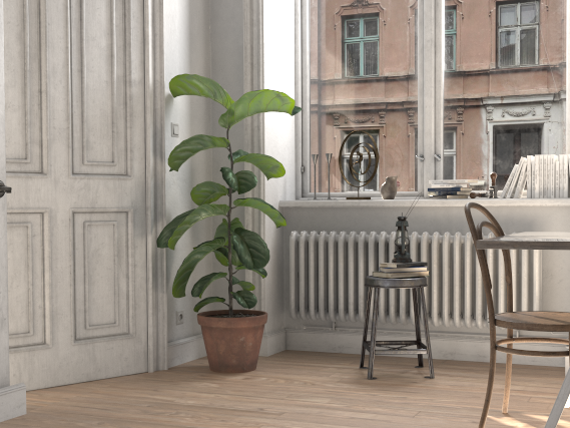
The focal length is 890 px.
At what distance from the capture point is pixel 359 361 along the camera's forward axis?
5153 mm

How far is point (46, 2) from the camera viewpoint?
4464 millimetres

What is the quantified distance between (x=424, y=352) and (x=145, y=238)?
5.32ft

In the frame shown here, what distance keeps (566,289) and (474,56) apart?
4.92 feet

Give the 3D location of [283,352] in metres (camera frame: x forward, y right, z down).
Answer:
(5.50, -0.01, 0.86)

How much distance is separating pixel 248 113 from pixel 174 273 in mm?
1012

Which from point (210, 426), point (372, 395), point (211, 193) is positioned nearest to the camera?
point (210, 426)

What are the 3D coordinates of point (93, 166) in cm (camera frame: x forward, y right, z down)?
(467, -100, -24)

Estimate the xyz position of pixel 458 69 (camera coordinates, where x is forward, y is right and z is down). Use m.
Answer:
(5.39, 1.05, -0.87)

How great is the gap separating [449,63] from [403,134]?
51cm

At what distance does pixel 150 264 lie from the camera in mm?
4868

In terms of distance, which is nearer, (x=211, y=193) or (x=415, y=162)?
(x=211, y=193)

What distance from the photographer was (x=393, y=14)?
556 cm

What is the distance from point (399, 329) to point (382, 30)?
186 centimetres

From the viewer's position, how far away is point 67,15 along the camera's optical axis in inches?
179

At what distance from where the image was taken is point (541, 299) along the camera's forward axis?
4891 mm

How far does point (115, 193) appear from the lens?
4735mm

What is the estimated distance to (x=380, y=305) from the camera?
517 centimetres

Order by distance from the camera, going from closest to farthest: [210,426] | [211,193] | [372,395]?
1. [210,426]
2. [372,395]
3. [211,193]

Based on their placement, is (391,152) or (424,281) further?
(391,152)

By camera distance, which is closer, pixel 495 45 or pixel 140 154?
pixel 140 154

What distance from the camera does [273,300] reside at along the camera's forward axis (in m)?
5.48

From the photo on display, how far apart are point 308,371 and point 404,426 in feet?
4.24
